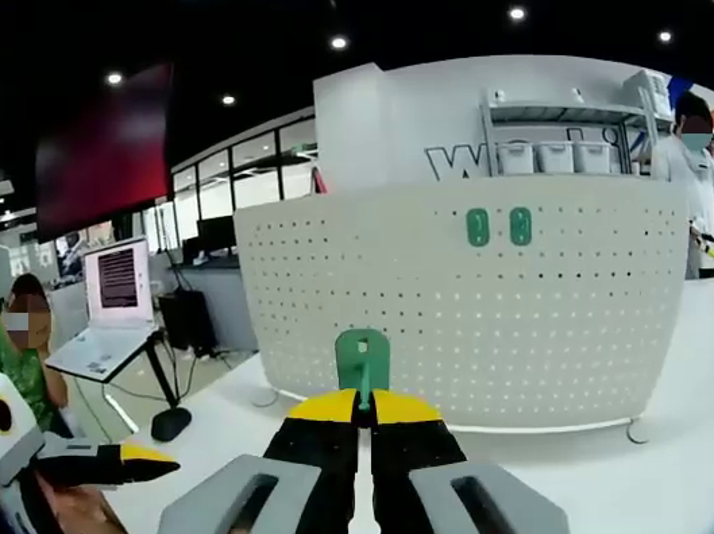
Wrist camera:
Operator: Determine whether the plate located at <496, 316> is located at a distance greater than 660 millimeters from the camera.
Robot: No.
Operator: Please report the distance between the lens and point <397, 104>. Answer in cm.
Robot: 253.1
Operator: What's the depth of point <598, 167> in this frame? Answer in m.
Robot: 1.440
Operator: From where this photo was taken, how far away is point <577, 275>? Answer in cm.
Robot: 26.5
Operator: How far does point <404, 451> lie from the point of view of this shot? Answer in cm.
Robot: 6.8
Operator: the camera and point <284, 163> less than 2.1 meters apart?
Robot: No.
